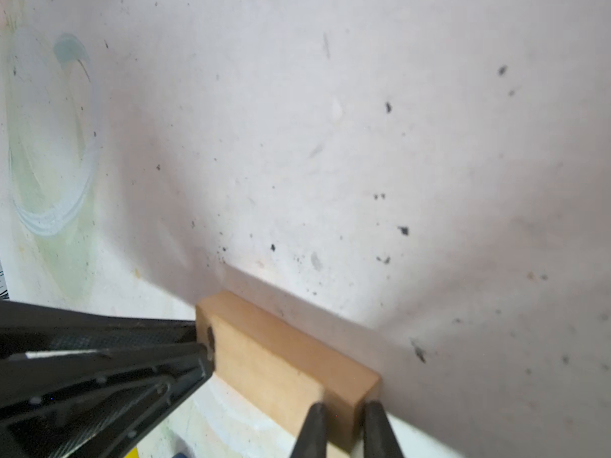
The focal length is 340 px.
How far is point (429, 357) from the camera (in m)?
0.089
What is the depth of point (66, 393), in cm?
10.1
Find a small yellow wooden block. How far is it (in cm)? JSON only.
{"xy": [282, 368], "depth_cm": 10.4}
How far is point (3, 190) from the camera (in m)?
0.371
